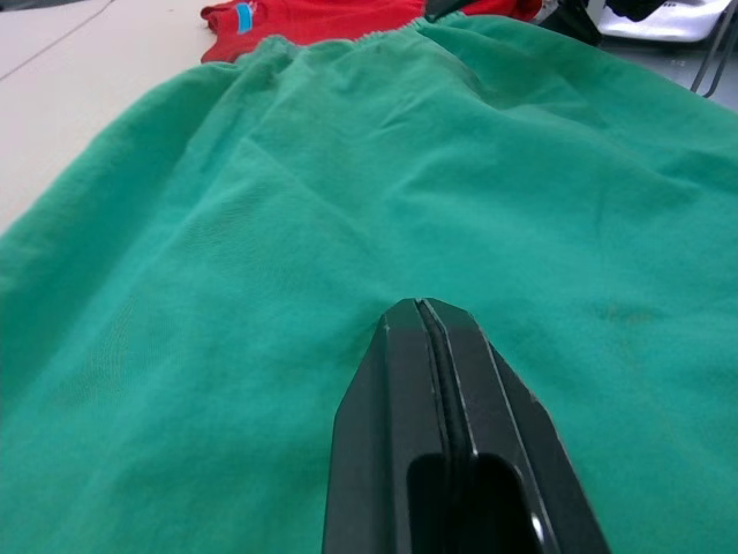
Work out how far the spot at (51,401) is from the camera's viewpoint. Answer: The spot at (51,401) sits about 0.09 m away.
Work out how far the spot at (351,326) is from the camera's viewpoint. Answer: The spot at (351,326) sits about 0.09 m away.
Work out how far the spot at (657,298) is from the camera's viewpoint. Answer: The spot at (657,298) sits about 0.10 m away.
Work out how far the spot at (253,458) is from the camera's viewpoint. Answer: The spot at (253,458) sits about 0.07 m away.
Work out how far the spot at (280,511) is from the camera's viewpoint. Answer: The spot at (280,511) sits about 0.07 m away.
Work out how far the spot at (602,305) is from the camera's viewpoint. Answer: The spot at (602,305) sits about 0.10 m away.
